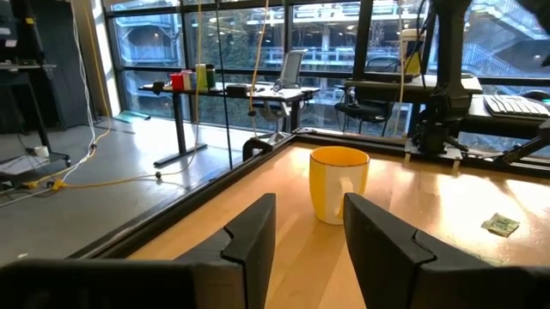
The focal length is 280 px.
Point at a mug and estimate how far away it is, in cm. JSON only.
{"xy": [331, 168], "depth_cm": 37.8}
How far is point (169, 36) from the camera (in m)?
3.749
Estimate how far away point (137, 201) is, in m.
2.198
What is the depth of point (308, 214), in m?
0.455
